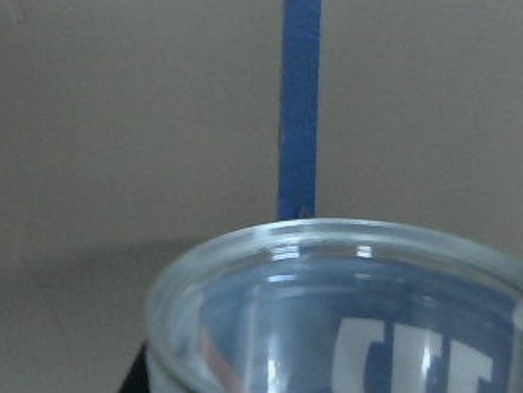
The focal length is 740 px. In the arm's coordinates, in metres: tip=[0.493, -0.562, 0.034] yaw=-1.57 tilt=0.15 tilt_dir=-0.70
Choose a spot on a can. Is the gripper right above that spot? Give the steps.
Can: at (320, 344)
Going straight down, the gripper lands at: (351, 357)
Gap right in the picture ~ -0.005 m
Gap up in the picture ~ -0.001 m
Picture right, in the arm's axes = (cos(yaw), sin(yaw)) = (cos(-1.57), sin(-1.57)) = (0.001, -1.000)
Picture up, in the arm's axes = (-sin(yaw), cos(yaw)) = (1.000, 0.001)
Move = gap right * picture right + gap up * picture up = -0.005 * (0.001, -1.000) + (-0.001) * (1.000, 0.001) = (-0.001, 0.005) m
New position = tip + move = (0.493, -0.562) + (-0.001, 0.005) = (0.492, -0.557) m
Distance to move = sqrt((-0.001)**2 + 0.005**2) = 0.005 m
Lined up (within 0.02 m)? 0.005 < 0.02, so yes
